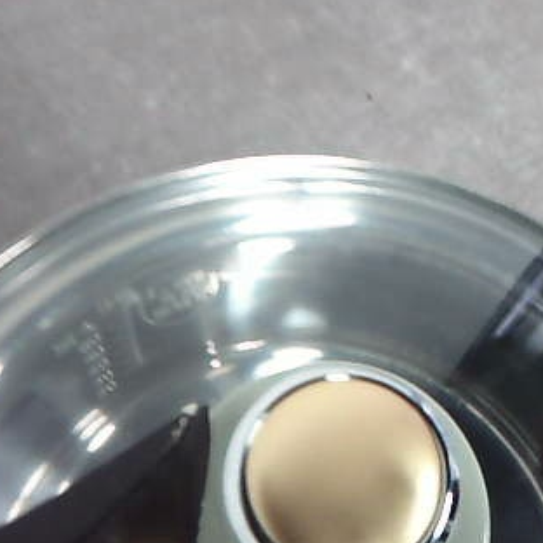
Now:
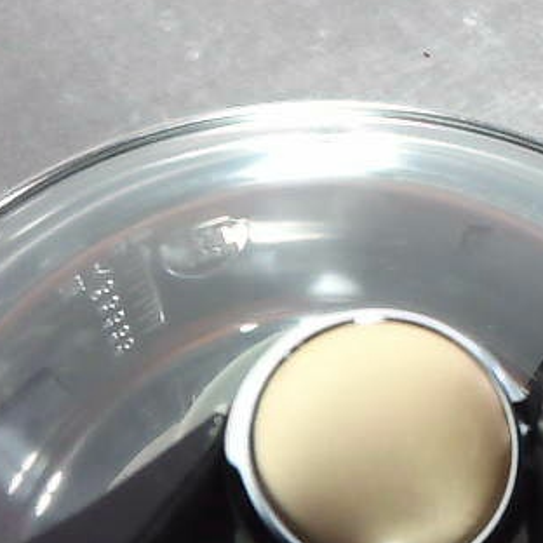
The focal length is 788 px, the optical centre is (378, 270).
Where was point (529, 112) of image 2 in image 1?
[465, 147]
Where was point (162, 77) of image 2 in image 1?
[121, 127]
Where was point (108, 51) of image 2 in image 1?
[68, 103]
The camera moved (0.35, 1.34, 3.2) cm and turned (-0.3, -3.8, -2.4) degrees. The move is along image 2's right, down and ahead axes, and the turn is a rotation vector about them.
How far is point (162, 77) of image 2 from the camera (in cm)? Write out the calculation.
In image 1: (121, 127)
Lens distortion: small
Without the rotation = (121, 127) rotated by (0.3, 3.8, 2.4) degrees = (184, 116)
Parallax in y = 116 - 77 = 39 px
Pixels from centre = 116 - 270 = -154 px
Depth = (focal length × move down - pixels from centre × move ahead) / parallax = (788 × 1.34 - (-154) × 3.2) / 39 = (1055.92 - (-492.8)) / 39 = 1548.72 / 39 = 39.7 cm
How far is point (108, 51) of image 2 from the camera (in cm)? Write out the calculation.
In image 1: (68, 103)
Lens distortion: small
Without the rotation = (68, 103) rotated by (0.3, 3.8, 2.4) degrees = (134, 91)
Parallax in y = 91 - 51 = 40 px
Pixels from centre = 91 - 270 = -179 px
Depth = (focal length × move down - pixels from centre × move ahead) / parallax = (788 × 1.34 - (-179) × 3.2) / 40 = (1055.92 - (-572.8)) / 40 = 1628.72 / 40 = 40.7 cm
